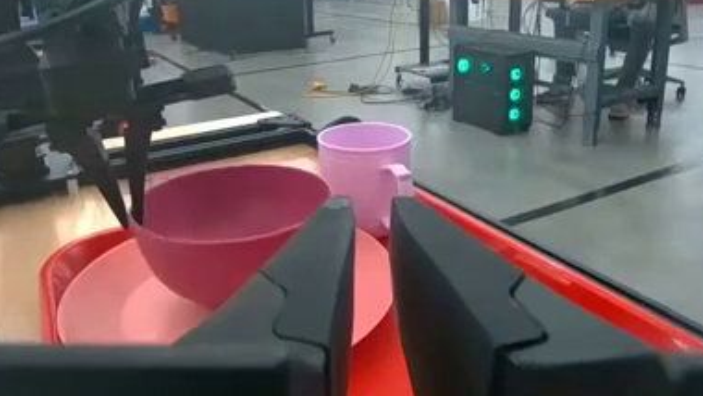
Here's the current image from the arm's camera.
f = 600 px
If the camera pans steadily, which direction, left or right, keeps the pink bowl at pixel x=224, y=211 in view the longest?
left

Hit the pink bowl at pixel x=224, y=211 sideways toward the nearest side edge of the frame. Which way is that, right or left?
left

Would a gripper nudging the plate at pixel x=121, y=309 straight to the image's vertical midline push it right or left?
right

Looking at a transparency of this image from its reverse side, is the plate at pixel x=121, y=309 to the right or left?
right

